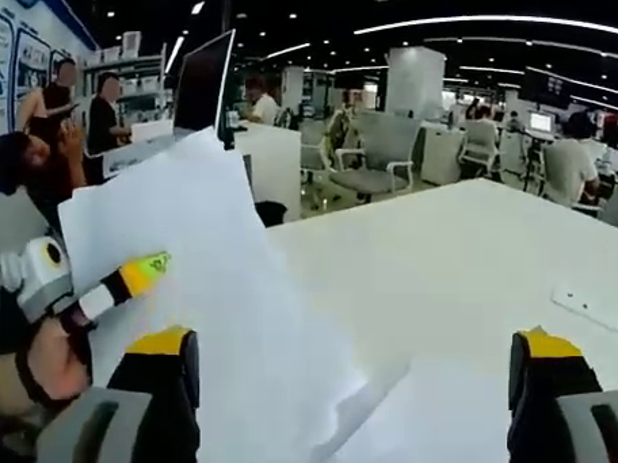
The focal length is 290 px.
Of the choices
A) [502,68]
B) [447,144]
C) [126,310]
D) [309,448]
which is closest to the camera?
[309,448]

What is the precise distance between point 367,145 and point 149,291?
2.451 m

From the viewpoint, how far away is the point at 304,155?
2.478 m

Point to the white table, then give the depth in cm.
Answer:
[489, 259], 42.6 cm

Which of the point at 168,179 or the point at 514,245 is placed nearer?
the point at 168,179

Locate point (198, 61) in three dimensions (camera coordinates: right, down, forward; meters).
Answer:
(-0.308, -0.429, 0.612)

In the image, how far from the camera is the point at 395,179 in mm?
2020

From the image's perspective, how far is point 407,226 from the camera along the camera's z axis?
0.556 metres

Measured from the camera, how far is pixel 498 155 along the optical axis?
9.805 feet

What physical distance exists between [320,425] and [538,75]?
3.071 meters

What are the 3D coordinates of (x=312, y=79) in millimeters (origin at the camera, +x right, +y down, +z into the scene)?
(-14, -2801, 4760)

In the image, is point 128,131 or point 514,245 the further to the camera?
point 128,131

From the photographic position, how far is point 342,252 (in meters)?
0.470

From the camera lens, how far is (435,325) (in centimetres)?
30.4

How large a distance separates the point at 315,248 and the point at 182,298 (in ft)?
0.897

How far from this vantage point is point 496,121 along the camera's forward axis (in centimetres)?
324.7

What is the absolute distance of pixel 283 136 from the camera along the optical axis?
1954mm

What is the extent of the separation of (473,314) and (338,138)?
2389mm
